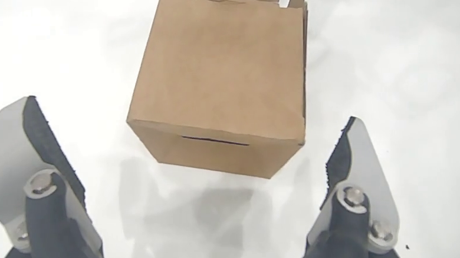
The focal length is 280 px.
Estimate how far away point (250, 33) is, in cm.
13.6
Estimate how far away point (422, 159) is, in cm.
19.7
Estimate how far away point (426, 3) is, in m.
0.26
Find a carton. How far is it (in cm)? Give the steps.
Position in the image: (224, 75)
Opposite edges: (141, 64), (305, 80)
Size in the image = sqrt((305 - 141)**2 + (80 - 64)**2) = 165 px
True size ~ 7.3 cm
Distance = focal length * true size / size in the image = 280 * 7.3 / 165 = 12.4 cm
